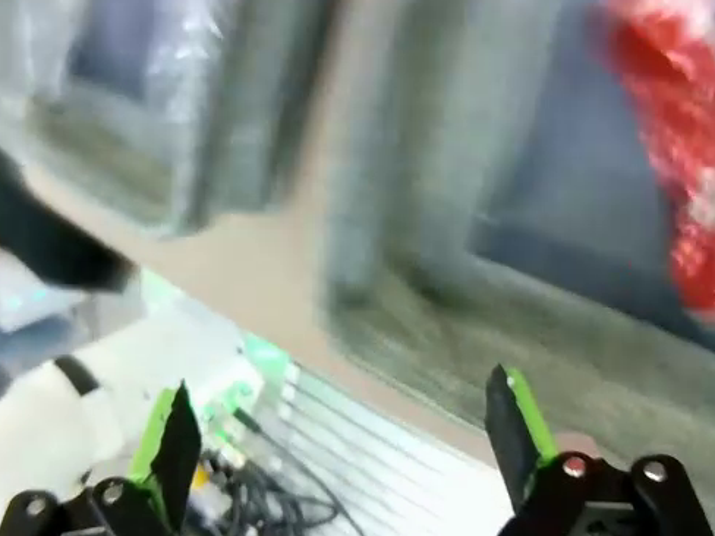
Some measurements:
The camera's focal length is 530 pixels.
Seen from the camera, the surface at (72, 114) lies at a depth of 0.36 m.
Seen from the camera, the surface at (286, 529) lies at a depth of 0.63 m.
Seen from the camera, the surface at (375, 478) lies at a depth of 0.54 m.
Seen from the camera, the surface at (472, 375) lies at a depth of 0.22 m.
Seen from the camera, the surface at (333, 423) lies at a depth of 0.55 m.
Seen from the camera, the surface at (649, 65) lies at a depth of 0.16 m.
